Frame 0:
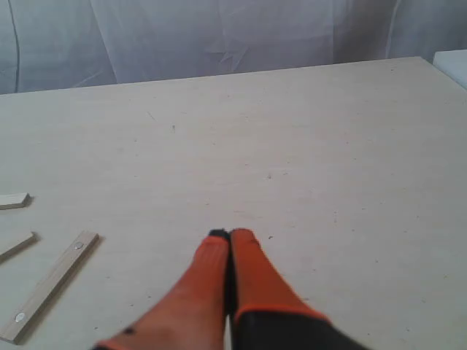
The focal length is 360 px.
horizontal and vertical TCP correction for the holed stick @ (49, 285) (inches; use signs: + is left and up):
(6.3, -5.7)
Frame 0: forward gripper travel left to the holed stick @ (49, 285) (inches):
6.4
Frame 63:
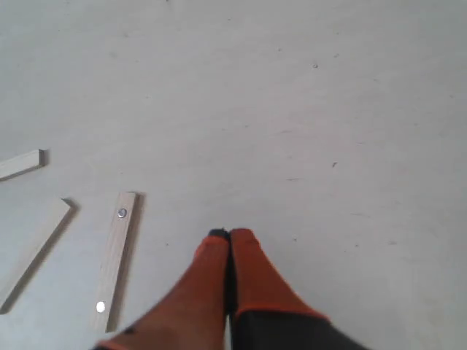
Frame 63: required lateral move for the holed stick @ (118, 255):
left
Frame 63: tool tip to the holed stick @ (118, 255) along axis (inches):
6.3
